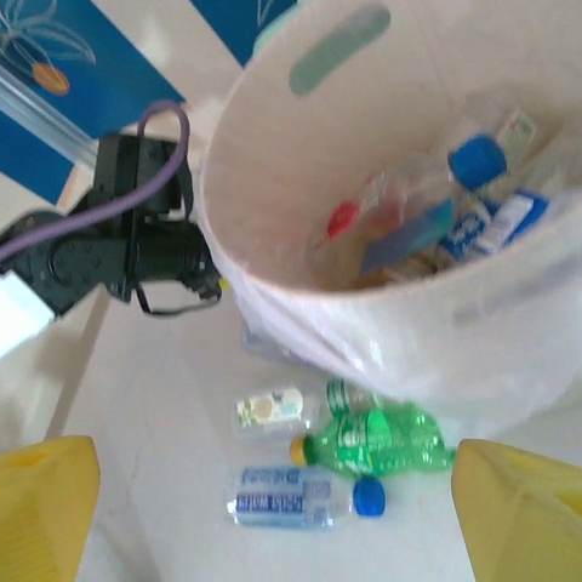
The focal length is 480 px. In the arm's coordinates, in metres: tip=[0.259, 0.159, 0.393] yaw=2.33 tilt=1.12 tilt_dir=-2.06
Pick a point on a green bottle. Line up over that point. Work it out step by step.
Green bottle: at (394, 439)
Where the gripper would land: (543, 555)
Error right in the picture ≈ -0.087 m
Error up in the picture ≈ 0.088 m
Picture right, in the arm's axes = (cos(yaw), sin(yaw)) = (cos(2.33), sin(2.33)) = (-0.688, 0.725)
Picture up, in the arm's axes = (-sin(yaw), cos(yaw)) = (-0.725, -0.688)
Move = error right · picture right + error up · picture up = -0.087 · (-0.688, 0.725) + 0.088 · (-0.725, -0.688) = (-0.004, -0.124) m
Goal = tip + move = (0.259, 0.159) + (-0.004, -0.124) = (0.255, 0.035) m
Distance to move = √((-0.004)² + (-0.124)²) = 0.124 m
Lined up before moving (within 0.02 m)? 0.124 ≥ 0.02, so no
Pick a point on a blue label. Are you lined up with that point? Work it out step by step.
Blue label: at (289, 503)
Where the gripper would land: (543, 555)
Error right in the picture ≈ -0.194 m
Error up in the picture ≈ 0.044 m
Picture right, in the arm's axes = (cos(yaw), sin(yaw)) = (cos(2.33), sin(2.33)) = (-0.688, 0.725)
Picture up, in the arm's axes = (-sin(yaw), cos(yaw)) = (-0.725, -0.688)
Move = error right · picture right + error up · picture up = -0.194 · (-0.688, 0.725) + 0.044 · (-0.725, -0.688) = (0.102, -0.171) m
Goal = tip + move = (0.259, 0.159) + (0.102, -0.171) = (0.361, -0.012) m
Distance to move = √(0.102² + (-0.171)²) = 0.199 m
Lined up (within 0.02 m)? 0.199 ≥ 0.02, so no
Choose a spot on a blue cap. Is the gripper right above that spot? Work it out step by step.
Blue cap: at (478, 163)
Where the gripper would land: (543, 555)
Error right in the picture ≈ 0.044 m (measured parallel to the ground, though from here the point appears left of the landing spot)
Error up in the picture ≈ 0.205 m
Picture right, in the arm's axes = (cos(yaw), sin(yaw)) = (cos(2.33), sin(2.33)) = (-0.688, 0.725)
Picture up, in the arm's axes = (-sin(yaw), cos(yaw)) = (-0.725, -0.688)
Move = error right · picture right + error up · picture up = 0.044 · (-0.688, 0.725) + 0.205 · (-0.725, -0.688) = (-0.179, -0.109) m
Goal = tip + move = (0.259, 0.159) + (-0.179, -0.109) = (0.080, 0.050) m
Distance to move = √((-0.179)² + (-0.109)²) = 0.210 m
Lined up (within 0.02 m)? 0.210 ≥ 0.02, so no
